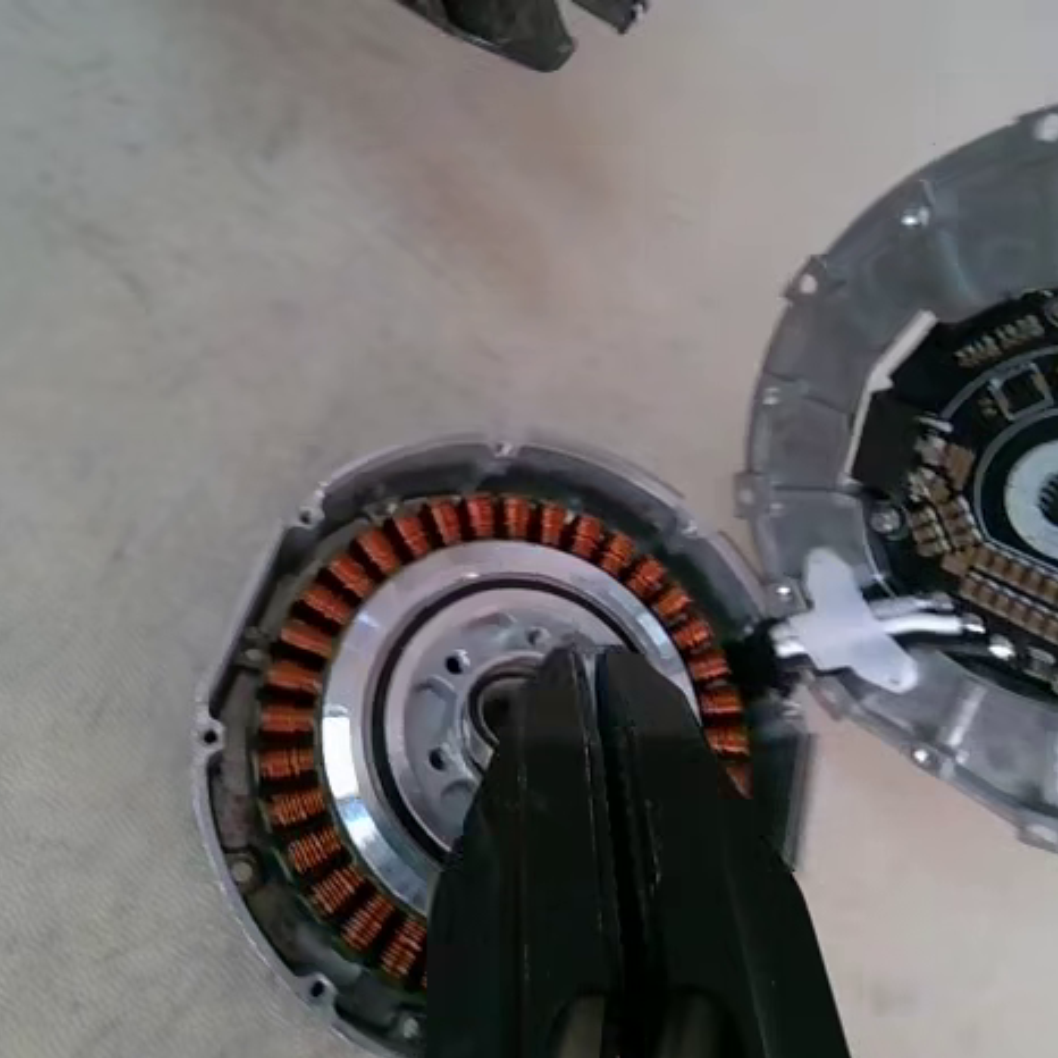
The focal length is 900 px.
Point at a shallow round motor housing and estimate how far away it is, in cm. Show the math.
Location: (991, 409)
Edges: (981, 139), (981, 800)
Size in the image = 800 - 139 = 661 px
True size ≈ 8.1 cm
Distance from the camera = focal length * true size / size in the image = 900 * 8.1 / 661 = 11.0 cm
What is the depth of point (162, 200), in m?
0.171
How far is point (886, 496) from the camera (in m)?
0.121
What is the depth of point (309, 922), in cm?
11.1
